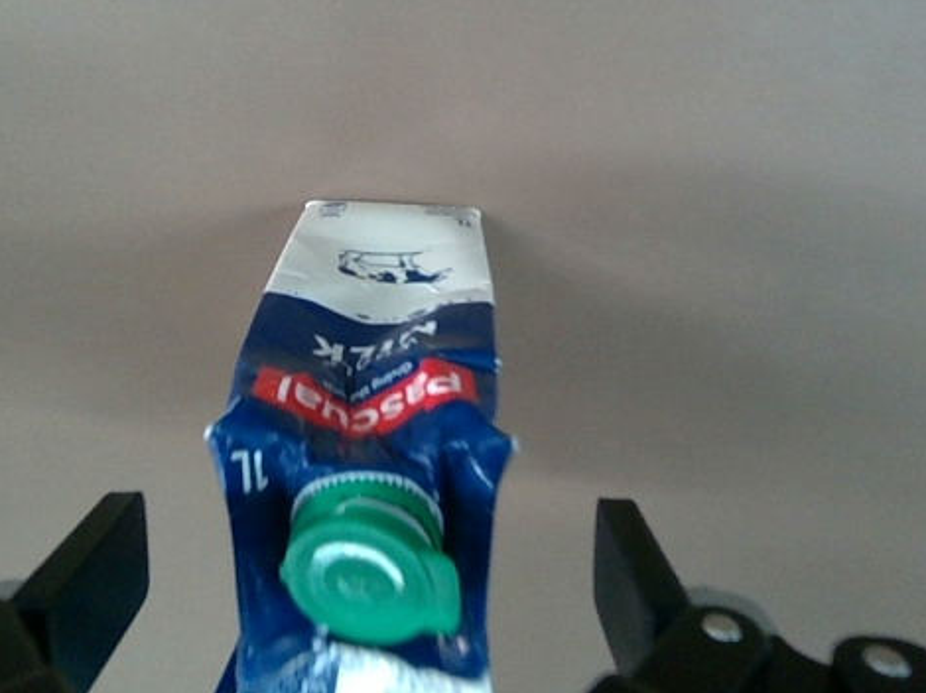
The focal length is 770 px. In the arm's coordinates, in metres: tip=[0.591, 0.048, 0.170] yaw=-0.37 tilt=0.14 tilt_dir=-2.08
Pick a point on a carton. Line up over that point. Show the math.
Carton: pixel (365, 353)
Spot straight below the gripper: (378, 516)
Error right in the image ≈ -0.005 m
Error up in the image ≈ 0.023 m
Image right, in the arm's axes = (cos(yaw), sin(yaw)) = (cos(-0.37), sin(-0.37)) = (0.932, -0.362)
Image up, in the arm's axes = (-sin(yaw), cos(yaw)) = (0.362, 0.932)
Move = error right × image right + error up × image up = -0.005 × (0.932, -0.362) + 0.023 × (0.362, 0.932) = (0.004, 0.023) m
New position = tip + move = (0.591, 0.048) + (0.004, 0.023) = (0.595, 0.071) m
Distance to move = √(0.004² + 0.023²) = 0.023 m
Lined up before moving (within 0.02 m)? 0.023 ≥ 0.02, so no
